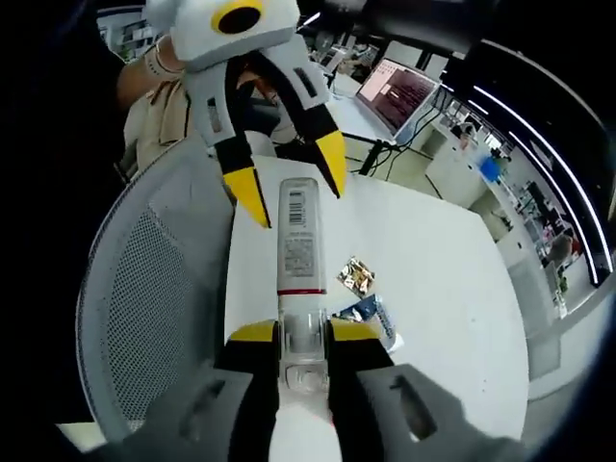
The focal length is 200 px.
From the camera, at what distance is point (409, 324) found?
32.3 centimetres

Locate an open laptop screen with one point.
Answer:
(403, 91)

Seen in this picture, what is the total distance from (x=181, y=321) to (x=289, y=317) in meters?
0.223

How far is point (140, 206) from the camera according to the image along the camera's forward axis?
0.176 meters

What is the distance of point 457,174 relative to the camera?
2.007 meters

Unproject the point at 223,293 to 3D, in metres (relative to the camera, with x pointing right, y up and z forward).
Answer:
(-0.126, -0.096, 0.284)

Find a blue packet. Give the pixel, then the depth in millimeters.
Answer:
(371, 314), 315 millimeters

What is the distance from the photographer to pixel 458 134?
279.2 cm

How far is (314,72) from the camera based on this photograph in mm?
108

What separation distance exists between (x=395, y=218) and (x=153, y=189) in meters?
0.526

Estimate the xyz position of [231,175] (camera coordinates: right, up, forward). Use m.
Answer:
(-0.048, 0.035, 0.121)

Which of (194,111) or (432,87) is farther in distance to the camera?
(432,87)

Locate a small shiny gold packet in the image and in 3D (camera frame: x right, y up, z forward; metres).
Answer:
(355, 276), at (0.091, -0.085, 0.358)

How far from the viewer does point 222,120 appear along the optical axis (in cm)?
10.8

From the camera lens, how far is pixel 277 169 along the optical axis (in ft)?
1.579

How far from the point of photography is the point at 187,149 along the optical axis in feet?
0.756

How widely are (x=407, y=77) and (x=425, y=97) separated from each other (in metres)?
0.126

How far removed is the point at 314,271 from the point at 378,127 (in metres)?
0.566

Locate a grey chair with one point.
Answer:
[154, 289]

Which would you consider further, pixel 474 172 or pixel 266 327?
pixel 474 172

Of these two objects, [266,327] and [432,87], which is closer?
[266,327]
